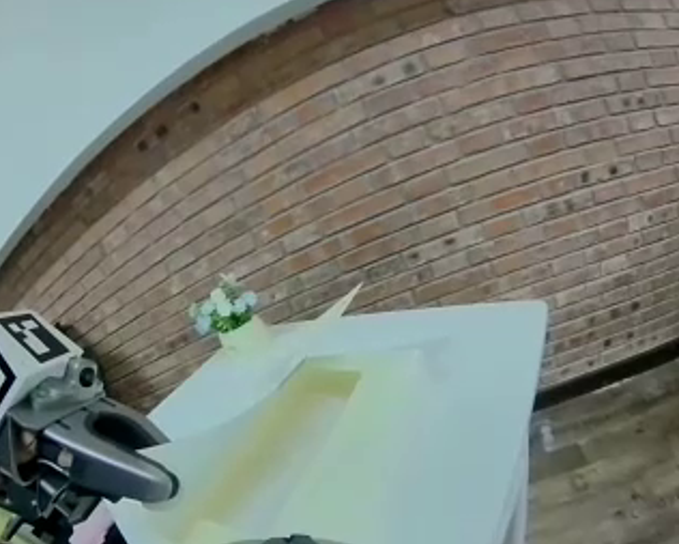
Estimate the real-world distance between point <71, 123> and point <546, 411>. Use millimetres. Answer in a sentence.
Taking depth into account, point <71, 123> and point <546, 411> are 1838 mm apart.
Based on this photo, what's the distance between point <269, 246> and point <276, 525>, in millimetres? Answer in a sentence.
The real-world distance between point <269, 246> and point <276, 525> is approximately 809 mm.
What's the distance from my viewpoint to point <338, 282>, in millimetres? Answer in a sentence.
Looking through the camera, point <338, 282> is about 1020 mm away.
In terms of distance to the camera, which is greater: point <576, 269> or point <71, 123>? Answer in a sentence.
For point <576, 269> versus point <71, 123>, the deeper object is point <576, 269>.
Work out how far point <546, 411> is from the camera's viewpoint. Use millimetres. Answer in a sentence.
The camera is separated from point <546, 411> by 1121 mm.
